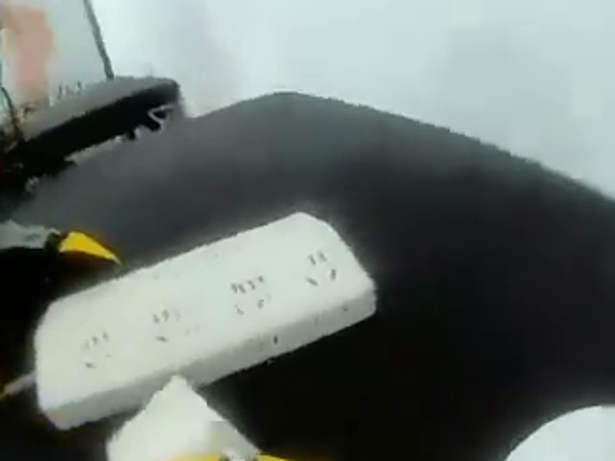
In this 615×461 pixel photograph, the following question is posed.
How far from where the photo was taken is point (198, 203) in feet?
1.283

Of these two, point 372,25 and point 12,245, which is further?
point 372,25

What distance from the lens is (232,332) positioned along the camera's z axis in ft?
0.679

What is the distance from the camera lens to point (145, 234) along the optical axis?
35.6 cm

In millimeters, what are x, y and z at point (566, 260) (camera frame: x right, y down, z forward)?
(197, 16, 257)

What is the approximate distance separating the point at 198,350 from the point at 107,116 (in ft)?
3.993

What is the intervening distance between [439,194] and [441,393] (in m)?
0.210

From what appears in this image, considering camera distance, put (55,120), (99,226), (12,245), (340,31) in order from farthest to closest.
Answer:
(55,120)
(340,31)
(99,226)
(12,245)

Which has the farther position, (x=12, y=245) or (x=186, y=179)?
(x=186, y=179)

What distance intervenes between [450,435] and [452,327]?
2.79 inches

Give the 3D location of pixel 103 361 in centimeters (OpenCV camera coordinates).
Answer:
(-10.9, 7.0, 18.9)

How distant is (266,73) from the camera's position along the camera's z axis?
0.814 meters

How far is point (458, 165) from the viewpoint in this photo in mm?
397

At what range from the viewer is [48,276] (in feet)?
0.833

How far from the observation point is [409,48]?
1.623ft

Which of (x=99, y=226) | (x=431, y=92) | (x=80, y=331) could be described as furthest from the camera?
(x=431, y=92)

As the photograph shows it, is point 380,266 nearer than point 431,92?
Yes

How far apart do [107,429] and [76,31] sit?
2567 millimetres

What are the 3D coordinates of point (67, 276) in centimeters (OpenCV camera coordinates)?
(-17.3, 3.0, 25.2)

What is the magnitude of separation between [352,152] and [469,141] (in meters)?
0.149

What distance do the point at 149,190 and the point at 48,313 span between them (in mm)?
245

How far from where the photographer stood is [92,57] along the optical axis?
81.70 inches

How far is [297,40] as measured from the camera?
68.0 centimetres
